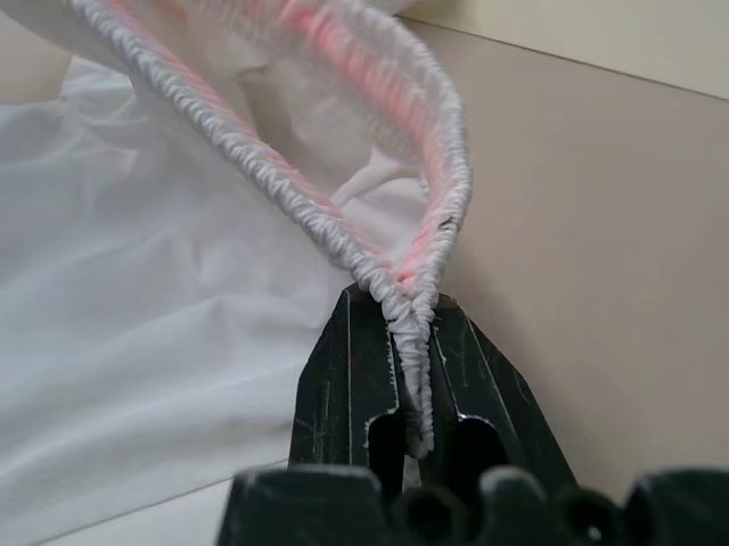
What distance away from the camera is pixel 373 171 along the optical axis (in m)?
0.120

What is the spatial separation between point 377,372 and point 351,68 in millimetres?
77

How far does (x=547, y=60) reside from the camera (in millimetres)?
232

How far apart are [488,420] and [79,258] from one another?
0.171 metres

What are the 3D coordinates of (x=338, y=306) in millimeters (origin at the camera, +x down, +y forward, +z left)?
(5, 72, 4)

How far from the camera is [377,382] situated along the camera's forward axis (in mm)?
60

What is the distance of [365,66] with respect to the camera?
10.4cm

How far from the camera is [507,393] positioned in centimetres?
6.2

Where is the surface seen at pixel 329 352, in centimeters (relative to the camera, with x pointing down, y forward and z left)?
(1.1, 6.5, 0.4)

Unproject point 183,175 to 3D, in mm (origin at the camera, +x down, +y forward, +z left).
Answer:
(-40, 189, 74)

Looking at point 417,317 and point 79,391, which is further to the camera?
point 79,391

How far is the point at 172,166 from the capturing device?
193mm

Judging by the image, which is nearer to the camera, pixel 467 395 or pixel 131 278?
pixel 467 395

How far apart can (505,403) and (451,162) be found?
0.143ft

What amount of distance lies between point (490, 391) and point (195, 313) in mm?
106

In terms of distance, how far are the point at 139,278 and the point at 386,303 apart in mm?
125

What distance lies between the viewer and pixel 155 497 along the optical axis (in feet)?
0.390

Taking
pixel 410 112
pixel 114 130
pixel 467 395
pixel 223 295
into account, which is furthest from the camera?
pixel 114 130

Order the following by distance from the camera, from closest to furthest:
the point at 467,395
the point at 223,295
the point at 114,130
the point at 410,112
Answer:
the point at 467,395 → the point at 410,112 → the point at 223,295 → the point at 114,130

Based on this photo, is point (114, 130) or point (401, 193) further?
point (114, 130)

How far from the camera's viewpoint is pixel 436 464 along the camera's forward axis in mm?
62

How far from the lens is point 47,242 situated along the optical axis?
0.182m

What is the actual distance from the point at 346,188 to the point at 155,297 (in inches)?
3.13
